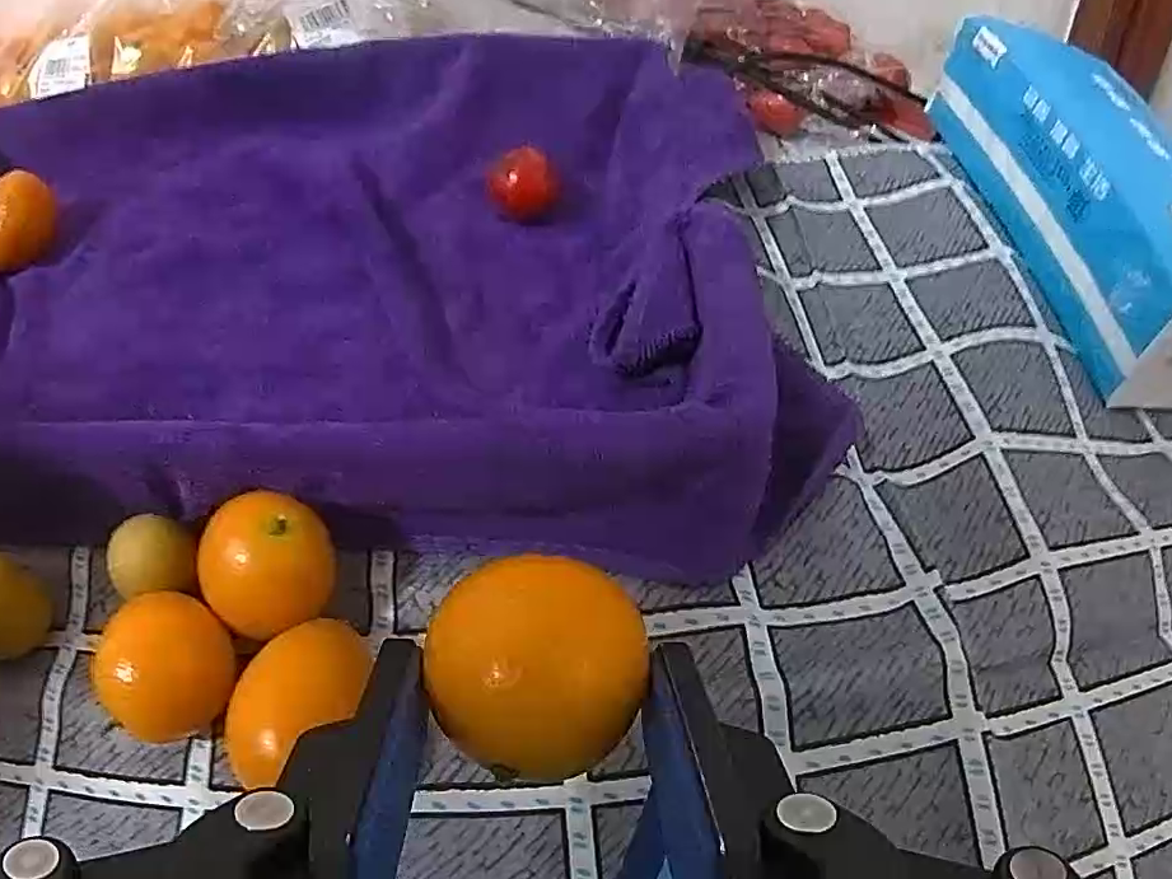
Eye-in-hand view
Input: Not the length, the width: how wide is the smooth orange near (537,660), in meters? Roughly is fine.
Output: 0.03 meters
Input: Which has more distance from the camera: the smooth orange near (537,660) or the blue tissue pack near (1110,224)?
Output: The blue tissue pack
